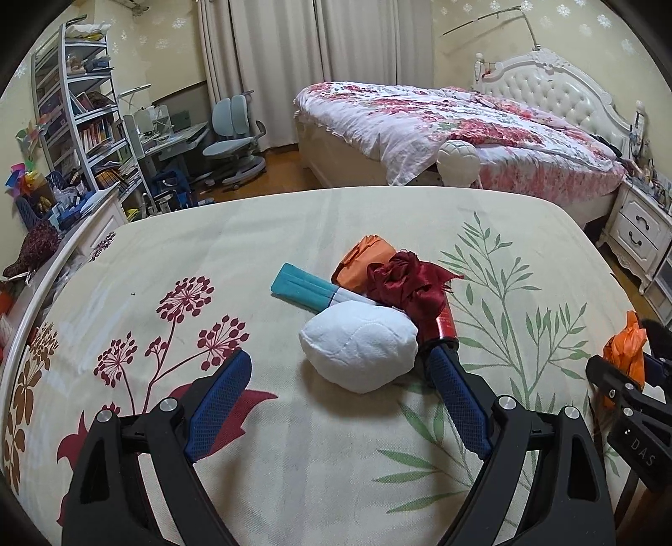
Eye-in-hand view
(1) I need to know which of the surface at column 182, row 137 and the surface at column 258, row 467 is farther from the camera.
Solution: The surface at column 182, row 137.
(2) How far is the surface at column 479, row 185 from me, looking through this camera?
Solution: 476 millimeters.
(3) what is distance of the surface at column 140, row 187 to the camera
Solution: 1347 millimeters.
